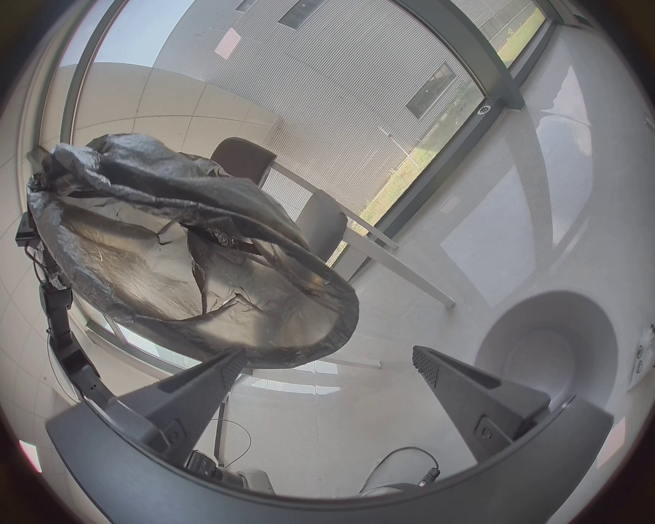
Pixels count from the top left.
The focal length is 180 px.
If I'm looking through this camera, how far away is the spot at pixel (x=440, y=139), in cm? No need to be exact. Spell it out.
fifty-eight centimetres

Ranking the spot at pixel (x=343, y=105) and the spot at pixel (x=448, y=349) by distance from the camera, which comes out farther?
the spot at pixel (x=343, y=105)

Can you tell if the spot at pixel (x=394, y=383) is more than 110 centimetres away from the camera? Reply YES or NO.
NO

Estimate depth: the spot at pixel (x=360, y=133). Measure in cm. No need to be exact. Spell it out.
sixty centimetres

